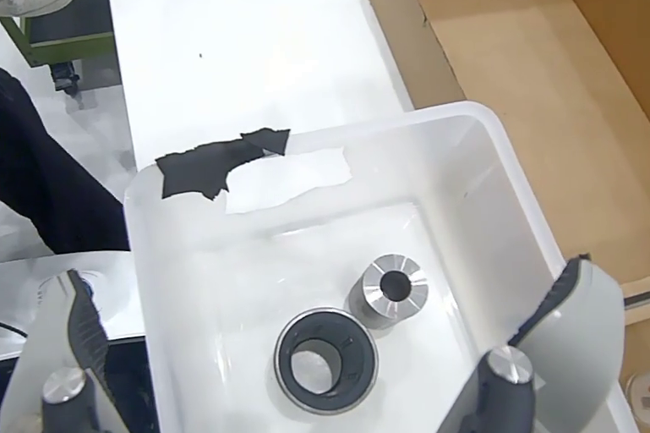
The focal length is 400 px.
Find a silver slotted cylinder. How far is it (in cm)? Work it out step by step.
Location: (388, 293)
Opposite edges: (365, 269), (411, 316)
Span in pixels = sqrt((411 - 365)**2 + (316 - 269)**2) = 66 px
Physical span ~ 3.6 cm
Depth = focal length * physical span / span in pixels = 400 * 3.6 / 66 = 21.8 cm
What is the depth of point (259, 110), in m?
0.325
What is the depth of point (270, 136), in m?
0.199
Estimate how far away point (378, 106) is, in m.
0.330
